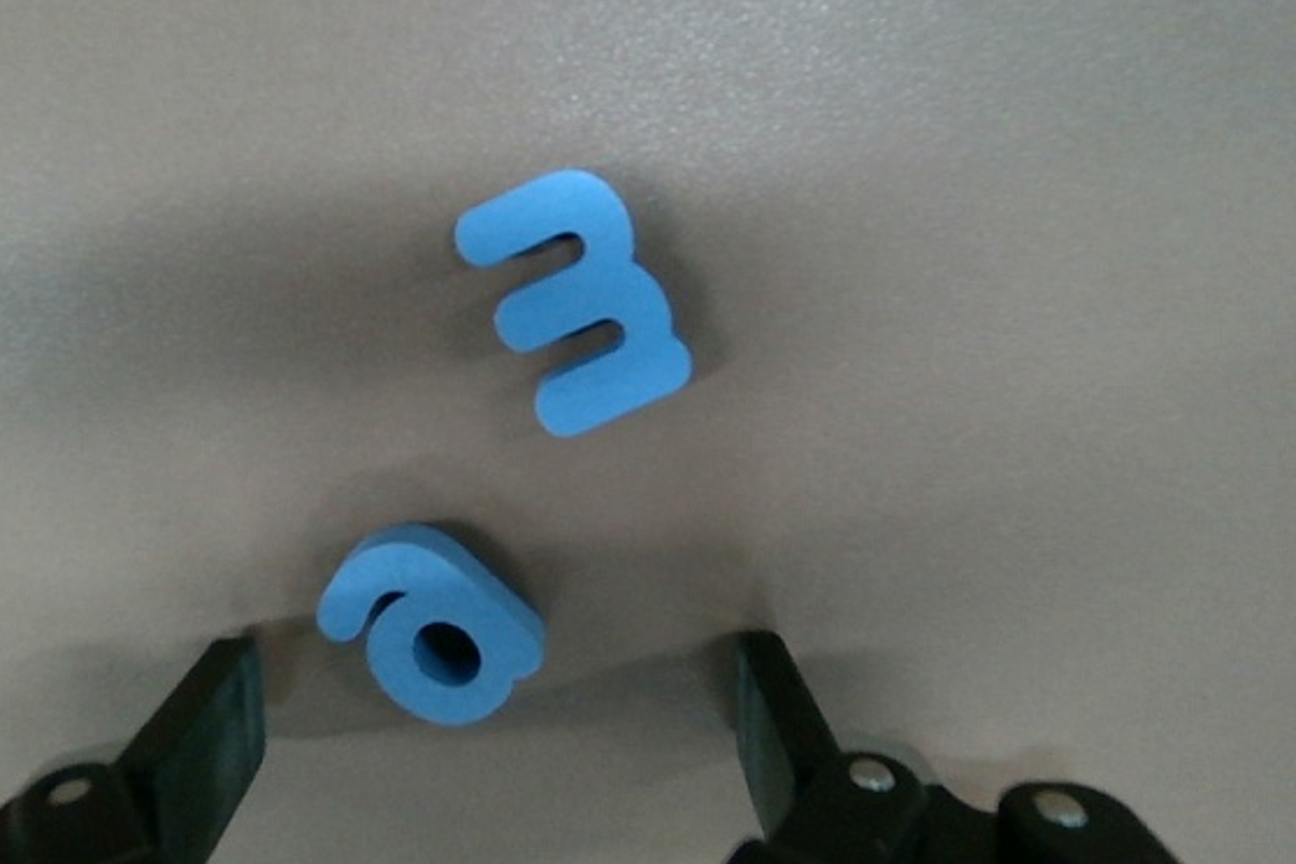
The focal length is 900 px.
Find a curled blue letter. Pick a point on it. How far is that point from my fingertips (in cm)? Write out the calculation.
Where the fingertips would meet: pixel (499, 658), depth ≈ 16.4 cm
Curled blue letter: pixel (451, 639), depth ≈ 14.3 cm
Forward = object depth − fingertip depth = 14.3 − 16.4 = -2.1 cm
Right of the fingertips ≈ -0.6 cm
Down from the fingertips ≈ -1.0 cm
Distance = √(forward² + right² + down²) = √((-2.1)² + (-0.6)² + (-1.0)²) = 2.4 cm
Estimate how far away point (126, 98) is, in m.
0.131
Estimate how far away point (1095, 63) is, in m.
0.125
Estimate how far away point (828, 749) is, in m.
0.115
